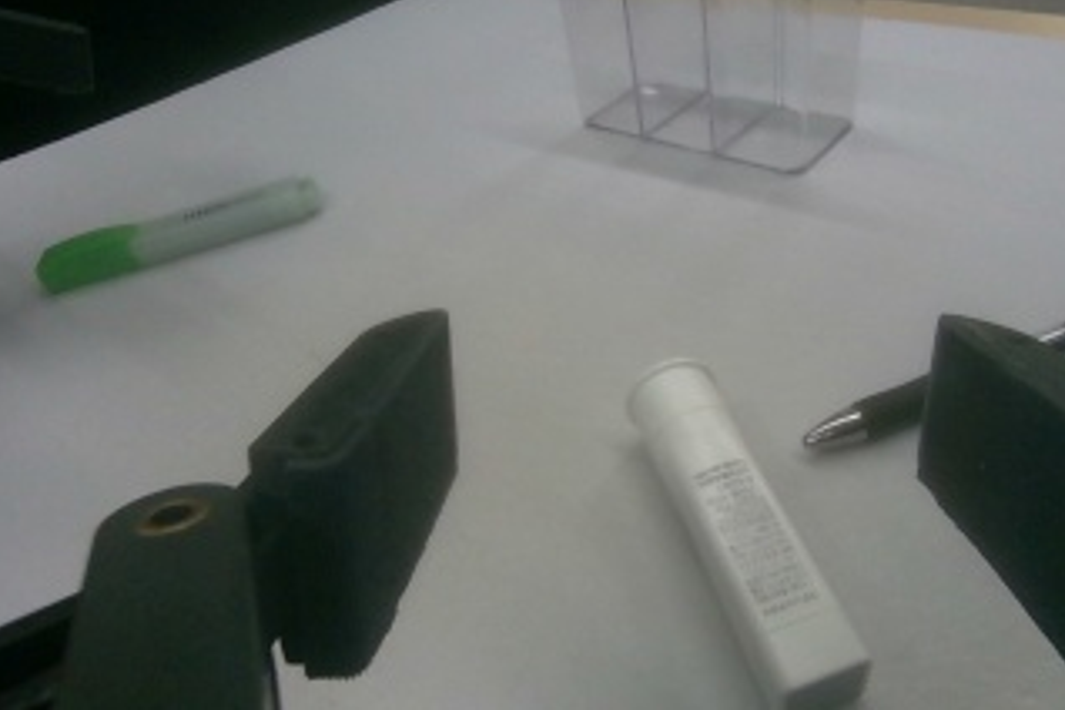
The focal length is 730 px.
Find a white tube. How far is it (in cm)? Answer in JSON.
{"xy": [751, 544], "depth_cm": 15.9}
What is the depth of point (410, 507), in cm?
8.0
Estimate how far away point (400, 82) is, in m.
0.465
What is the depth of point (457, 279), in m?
0.290
